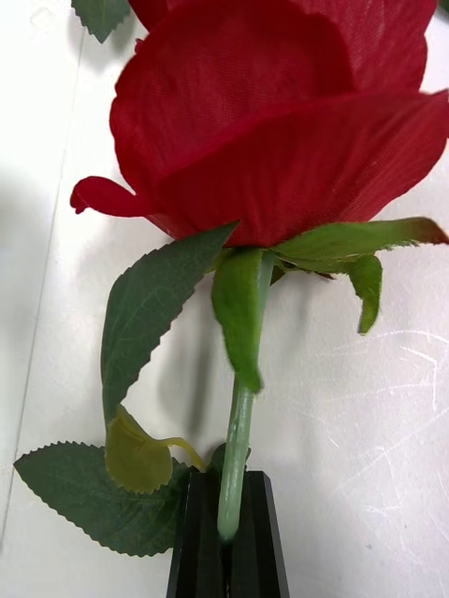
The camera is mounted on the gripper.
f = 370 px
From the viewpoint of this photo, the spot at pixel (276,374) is 5 in away.
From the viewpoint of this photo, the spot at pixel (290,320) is 5 in away.
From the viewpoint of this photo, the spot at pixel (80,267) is 5 in away.
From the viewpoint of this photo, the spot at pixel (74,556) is 5 in away.
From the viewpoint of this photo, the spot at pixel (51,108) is 6 in away.
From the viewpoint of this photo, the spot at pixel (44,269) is 5 in away.
